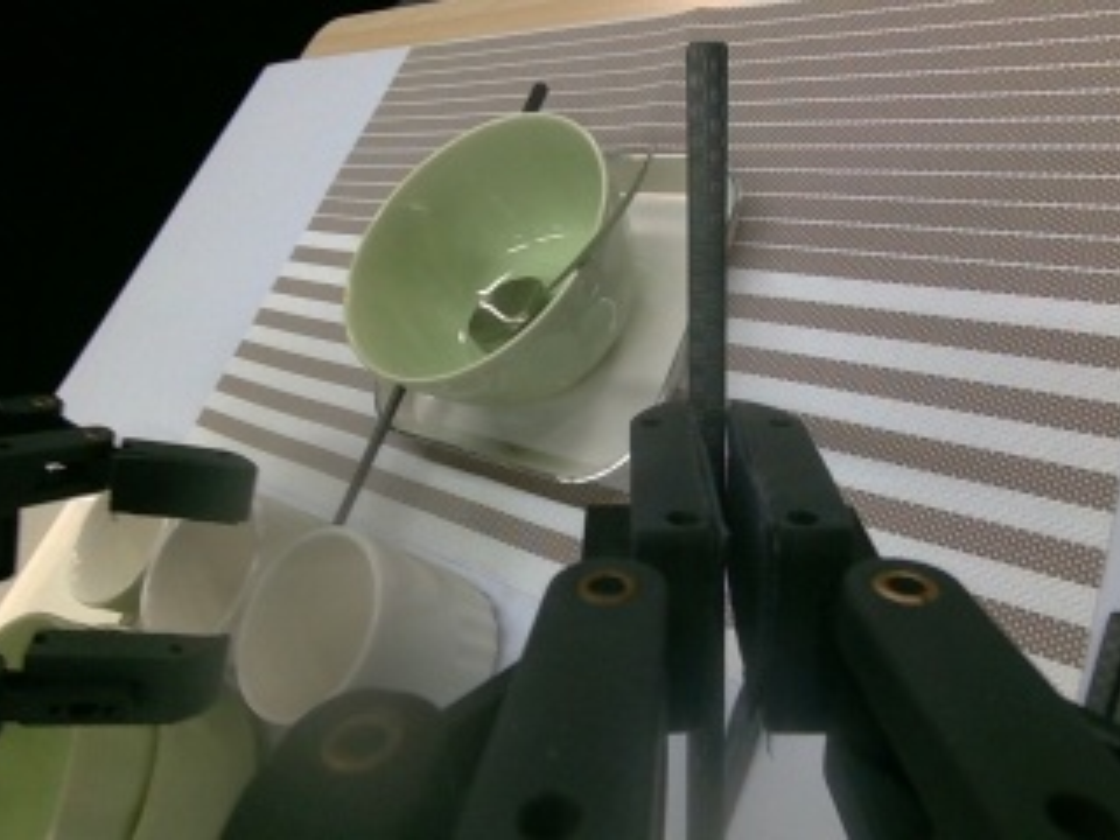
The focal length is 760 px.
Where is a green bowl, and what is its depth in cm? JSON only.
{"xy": [491, 215], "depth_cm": 33.7}
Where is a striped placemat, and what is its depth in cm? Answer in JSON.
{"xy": [967, 131], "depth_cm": 29.1}
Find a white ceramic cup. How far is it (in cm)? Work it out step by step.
Position in the image: (337, 593)
Opposite edges: (235, 633), (488, 603)
Size in pixels = √((488 - 235)² + (633 - 603)²) = 255 px
True size ≈ 8.5 cm
Depth = focal length × true size / size in pixels = 760 × 8.5 / 255 = 25.3 cm
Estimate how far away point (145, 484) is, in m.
0.241
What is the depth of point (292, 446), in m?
0.390
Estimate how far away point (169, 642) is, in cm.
17.9
